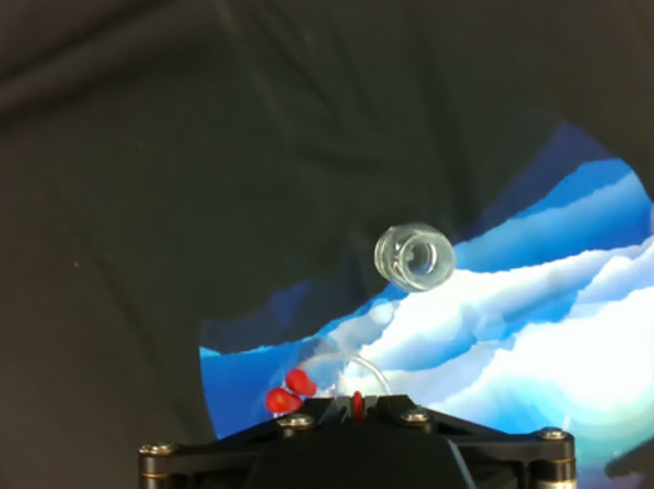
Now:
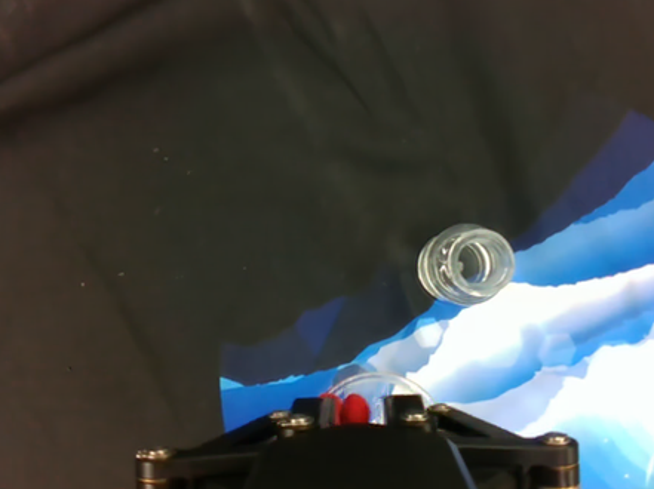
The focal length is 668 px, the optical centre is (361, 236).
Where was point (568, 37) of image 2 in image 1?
[513, 53]
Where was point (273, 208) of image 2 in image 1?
[248, 201]
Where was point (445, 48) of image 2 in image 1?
[403, 60]
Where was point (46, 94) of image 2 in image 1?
[41, 93]
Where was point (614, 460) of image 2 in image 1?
[535, 418]
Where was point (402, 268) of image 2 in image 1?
[360, 255]
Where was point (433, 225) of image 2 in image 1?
[388, 218]
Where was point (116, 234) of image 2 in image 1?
[107, 222]
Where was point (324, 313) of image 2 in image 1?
[291, 294]
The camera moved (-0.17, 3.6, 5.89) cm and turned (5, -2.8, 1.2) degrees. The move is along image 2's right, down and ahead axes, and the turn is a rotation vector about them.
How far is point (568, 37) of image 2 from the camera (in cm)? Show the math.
In image 1: (513, 53)
Lens distortion: small
Without the rotation = (513, 53) rotated by (-5, 2.8, -1.2) degrees = (541, 109)
Parallax in y = 109 - 37 = 72 px
Pixels from centre = 109 - 236 = -127 px
Depth = (focal length * move down - pixels from centre * move ahead) / parallax = (668 * 3.6 - (-127) * 5.89) / 72 = (2404.8 - (-748.03)) / 72 = 3152.83 / 72 = 43.8 cm
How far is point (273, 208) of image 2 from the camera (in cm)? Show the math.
In image 1: (248, 201)
Lens distortion: small
Without the rotation = (248, 201) rotated by (-5, 2.8, -1.2) degrees = (281, 261)
Parallax in y = 261 - 208 = 53 px
Pixels from centre = 261 - 236 = 25 px
Depth = (focal length * move down - pixels from centre * move ahead) / parallax = (668 * 3.6 - 25 * 5.89) / 53 = (2404.8 - 147.25) / 53 = 2257.55 / 53 = 42.6 cm
